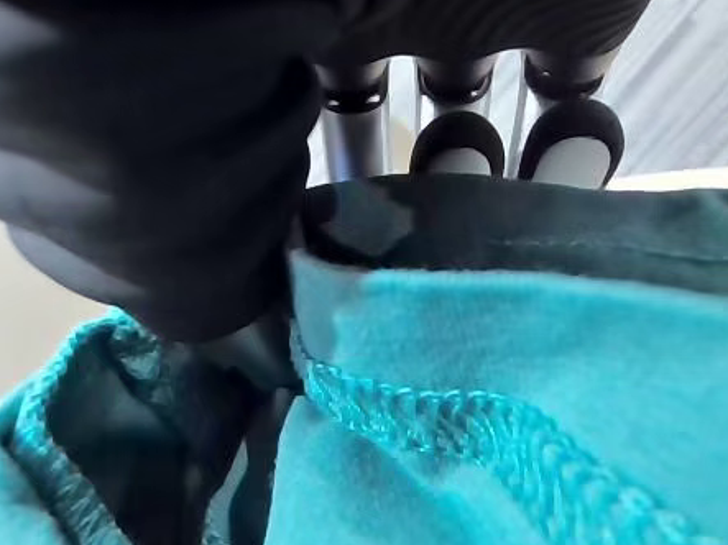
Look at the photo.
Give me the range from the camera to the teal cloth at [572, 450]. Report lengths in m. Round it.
0.06m

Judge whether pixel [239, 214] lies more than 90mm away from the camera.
No

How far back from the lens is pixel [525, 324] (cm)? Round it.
6cm

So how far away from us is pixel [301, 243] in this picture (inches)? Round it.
3in

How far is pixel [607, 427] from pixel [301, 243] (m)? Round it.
0.05m

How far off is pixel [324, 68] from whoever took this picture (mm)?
82mm

